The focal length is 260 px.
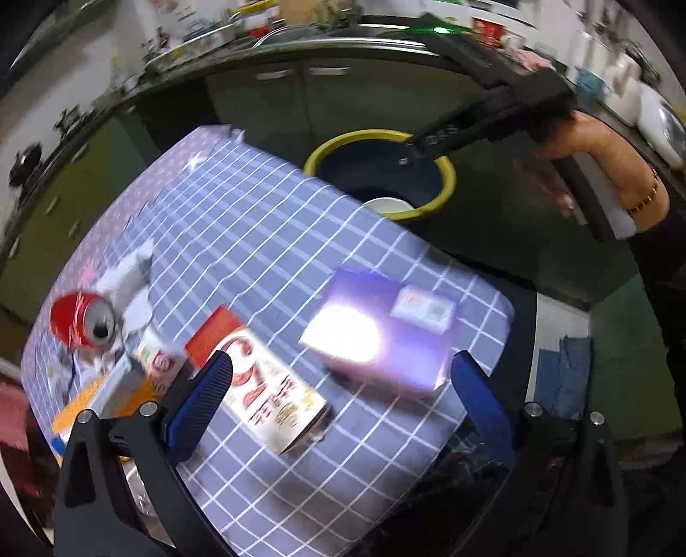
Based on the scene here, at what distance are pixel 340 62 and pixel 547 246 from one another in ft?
2.88

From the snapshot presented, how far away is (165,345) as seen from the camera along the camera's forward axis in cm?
17.8

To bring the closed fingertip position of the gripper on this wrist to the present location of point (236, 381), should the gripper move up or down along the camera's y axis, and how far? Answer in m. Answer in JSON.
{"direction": "down", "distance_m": 0.035}

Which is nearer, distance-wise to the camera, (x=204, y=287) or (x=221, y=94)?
(x=204, y=287)

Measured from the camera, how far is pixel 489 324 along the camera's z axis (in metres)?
0.21

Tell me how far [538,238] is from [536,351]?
46.4 cm

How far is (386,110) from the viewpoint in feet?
1.93

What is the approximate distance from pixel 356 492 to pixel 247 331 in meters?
0.15

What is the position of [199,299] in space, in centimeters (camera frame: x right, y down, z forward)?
(-14.4, 1.9, 24.1)

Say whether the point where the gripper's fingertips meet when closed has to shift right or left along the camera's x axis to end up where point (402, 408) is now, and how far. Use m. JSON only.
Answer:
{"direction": "right", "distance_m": 0.047}

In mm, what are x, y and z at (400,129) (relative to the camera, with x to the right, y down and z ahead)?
(164, -416, 625)

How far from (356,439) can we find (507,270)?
1025 millimetres

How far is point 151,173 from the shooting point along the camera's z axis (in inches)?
13.49

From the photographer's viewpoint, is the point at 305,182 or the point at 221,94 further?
the point at 221,94

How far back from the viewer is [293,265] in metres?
0.25

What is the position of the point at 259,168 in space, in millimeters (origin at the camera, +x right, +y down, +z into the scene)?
(-112, -155, 330)

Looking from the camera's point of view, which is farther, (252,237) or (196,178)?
(196,178)

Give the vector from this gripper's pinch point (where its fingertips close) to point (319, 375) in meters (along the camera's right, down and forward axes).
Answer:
(-0.017, 0.040, 0.069)

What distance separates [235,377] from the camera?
165 mm

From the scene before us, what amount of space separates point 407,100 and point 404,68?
0.09 metres

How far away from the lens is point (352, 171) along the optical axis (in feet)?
1.57

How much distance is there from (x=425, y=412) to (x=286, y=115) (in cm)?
86.1

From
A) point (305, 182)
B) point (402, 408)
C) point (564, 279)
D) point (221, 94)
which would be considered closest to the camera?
point (402, 408)

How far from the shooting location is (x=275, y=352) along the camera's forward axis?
21.0 centimetres

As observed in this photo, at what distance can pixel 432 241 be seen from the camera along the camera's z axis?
995 mm

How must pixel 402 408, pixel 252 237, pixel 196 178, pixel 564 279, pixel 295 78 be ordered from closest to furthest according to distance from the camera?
pixel 402 408 → pixel 252 237 → pixel 196 178 → pixel 295 78 → pixel 564 279

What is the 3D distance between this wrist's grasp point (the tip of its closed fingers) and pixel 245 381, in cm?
8.0
